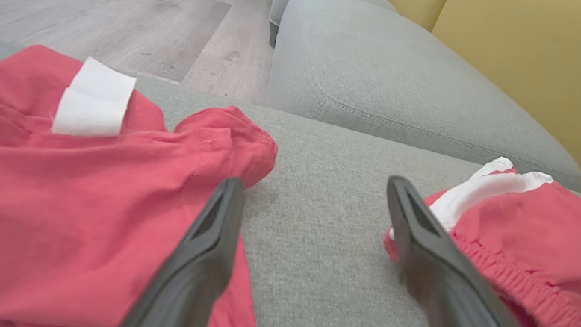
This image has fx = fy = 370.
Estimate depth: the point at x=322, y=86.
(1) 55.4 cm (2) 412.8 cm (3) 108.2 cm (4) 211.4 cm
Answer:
(1) 55.4 cm
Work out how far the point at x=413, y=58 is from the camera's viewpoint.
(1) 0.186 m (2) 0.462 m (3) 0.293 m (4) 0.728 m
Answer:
(4) 0.728 m
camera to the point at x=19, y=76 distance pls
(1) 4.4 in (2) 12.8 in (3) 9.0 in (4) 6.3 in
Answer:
(4) 6.3 in
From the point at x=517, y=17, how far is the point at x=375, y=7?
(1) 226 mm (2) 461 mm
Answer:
(2) 461 mm
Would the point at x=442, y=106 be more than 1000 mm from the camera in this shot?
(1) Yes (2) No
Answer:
(2) No
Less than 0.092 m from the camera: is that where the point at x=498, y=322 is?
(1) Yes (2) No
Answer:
(1) Yes
